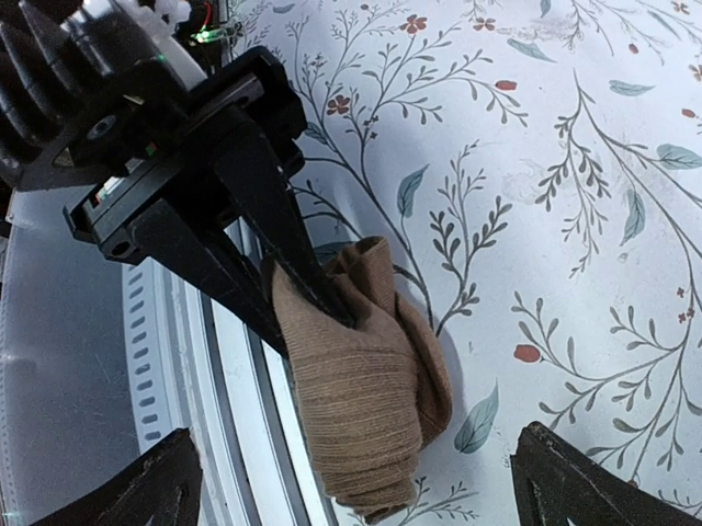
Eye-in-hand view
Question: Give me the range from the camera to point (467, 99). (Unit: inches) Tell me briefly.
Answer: Relative to the camera, point (467, 99) sits at a depth of 7 inches.

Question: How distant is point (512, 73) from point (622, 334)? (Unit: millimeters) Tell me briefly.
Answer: The Euclidean distance from point (622, 334) to point (512, 73) measures 139 millimeters.

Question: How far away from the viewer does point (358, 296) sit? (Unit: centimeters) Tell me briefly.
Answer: The range from the camera to point (358, 296) is 14 centimeters.

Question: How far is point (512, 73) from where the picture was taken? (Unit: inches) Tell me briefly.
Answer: The distance from the camera to point (512, 73) is 7 inches.

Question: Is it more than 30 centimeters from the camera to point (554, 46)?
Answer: No.

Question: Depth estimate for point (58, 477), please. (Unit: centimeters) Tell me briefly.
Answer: From the viewpoint of this photo, point (58, 477) is 23 centimeters away.

